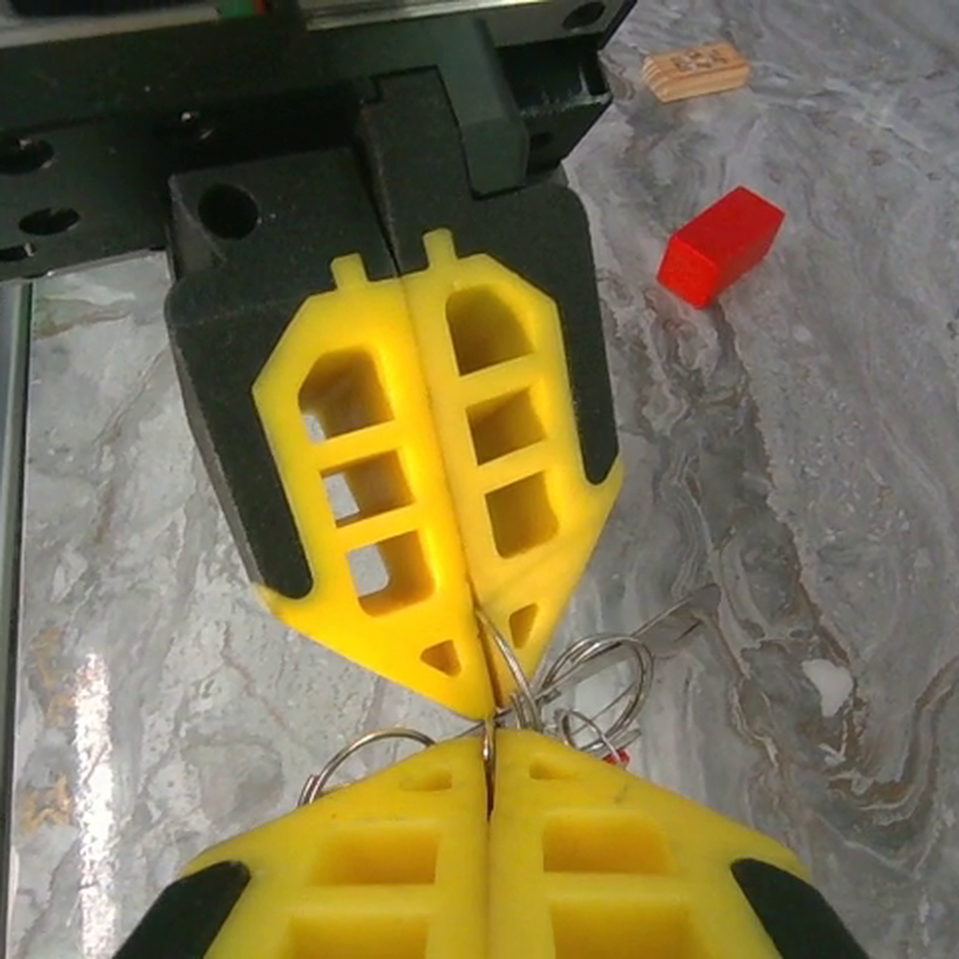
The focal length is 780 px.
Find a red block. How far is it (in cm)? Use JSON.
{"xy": [720, 244], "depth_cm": 37.6}
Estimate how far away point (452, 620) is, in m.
0.102
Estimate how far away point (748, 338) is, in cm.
38.5
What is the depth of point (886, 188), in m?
0.455
